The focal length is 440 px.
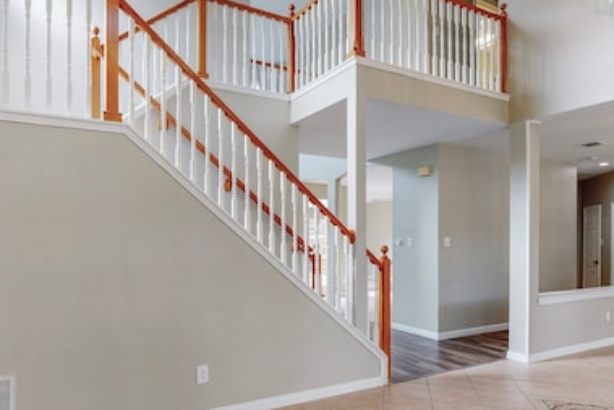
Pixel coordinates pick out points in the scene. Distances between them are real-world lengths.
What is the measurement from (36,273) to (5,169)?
623 mm

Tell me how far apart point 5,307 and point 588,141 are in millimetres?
6211

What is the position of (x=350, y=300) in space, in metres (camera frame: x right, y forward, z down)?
(0.39, 3.76, 0.84)

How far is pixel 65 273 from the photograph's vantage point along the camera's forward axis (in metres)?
2.78

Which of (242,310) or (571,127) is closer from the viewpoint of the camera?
(242,310)

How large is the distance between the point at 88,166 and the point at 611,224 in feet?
28.8

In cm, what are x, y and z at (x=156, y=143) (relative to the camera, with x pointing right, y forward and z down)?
(-136, 420, -54)

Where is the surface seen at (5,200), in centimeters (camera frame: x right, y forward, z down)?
(-173, 268, -1)

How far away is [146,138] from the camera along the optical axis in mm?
3125

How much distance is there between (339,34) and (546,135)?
2.76 metres

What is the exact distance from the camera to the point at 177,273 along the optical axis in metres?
3.07

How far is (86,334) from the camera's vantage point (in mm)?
2798

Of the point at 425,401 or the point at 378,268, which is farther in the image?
the point at 378,268

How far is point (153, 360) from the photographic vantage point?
9.70ft

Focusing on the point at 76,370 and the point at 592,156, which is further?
the point at 592,156

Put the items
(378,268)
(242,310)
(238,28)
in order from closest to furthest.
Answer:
(242,310), (378,268), (238,28)

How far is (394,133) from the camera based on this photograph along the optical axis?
5313 millimetres

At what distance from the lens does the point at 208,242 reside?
319cm

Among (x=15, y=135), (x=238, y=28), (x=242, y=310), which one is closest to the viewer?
(x=15, y=135)

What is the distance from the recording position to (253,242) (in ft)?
10.9

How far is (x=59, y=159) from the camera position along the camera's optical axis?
283 centimetres

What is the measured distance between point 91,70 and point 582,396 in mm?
4828

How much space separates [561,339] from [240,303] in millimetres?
3763
